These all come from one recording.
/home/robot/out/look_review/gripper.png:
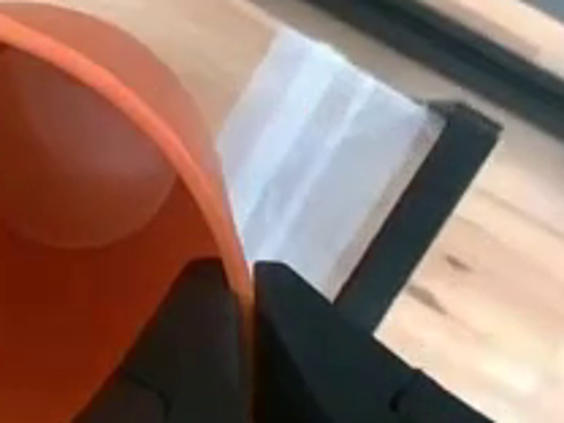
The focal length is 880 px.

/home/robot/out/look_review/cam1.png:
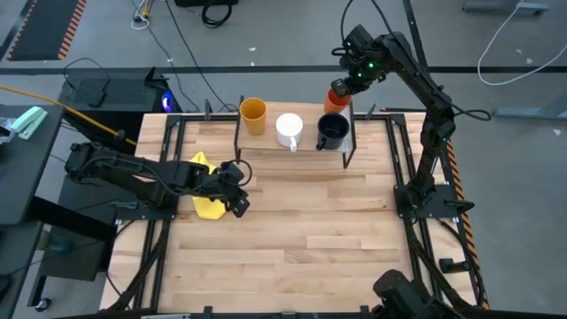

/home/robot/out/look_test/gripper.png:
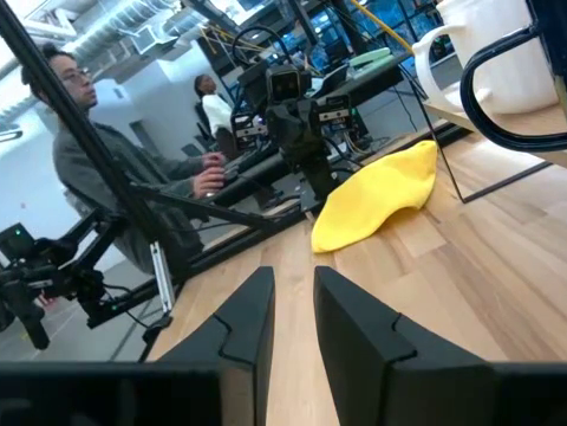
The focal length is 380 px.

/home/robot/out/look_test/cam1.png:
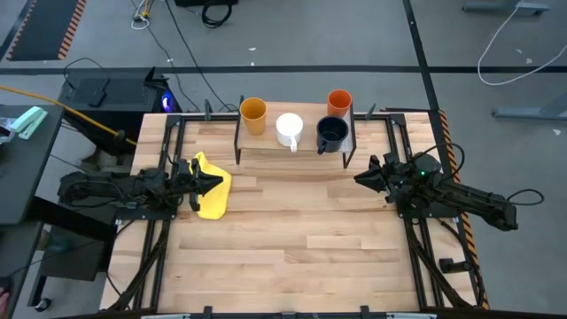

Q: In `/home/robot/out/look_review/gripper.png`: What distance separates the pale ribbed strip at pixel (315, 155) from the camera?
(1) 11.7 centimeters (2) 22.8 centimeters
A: 2
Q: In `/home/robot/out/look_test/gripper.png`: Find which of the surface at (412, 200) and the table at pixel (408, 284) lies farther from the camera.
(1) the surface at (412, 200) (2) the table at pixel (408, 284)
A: 1
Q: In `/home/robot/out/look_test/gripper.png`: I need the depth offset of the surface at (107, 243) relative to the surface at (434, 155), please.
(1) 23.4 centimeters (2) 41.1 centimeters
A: 1
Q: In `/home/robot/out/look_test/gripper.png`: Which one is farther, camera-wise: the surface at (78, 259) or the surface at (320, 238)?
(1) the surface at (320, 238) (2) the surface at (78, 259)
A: 2
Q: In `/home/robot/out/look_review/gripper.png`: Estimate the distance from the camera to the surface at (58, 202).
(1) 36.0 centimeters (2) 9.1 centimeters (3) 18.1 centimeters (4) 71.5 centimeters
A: 3
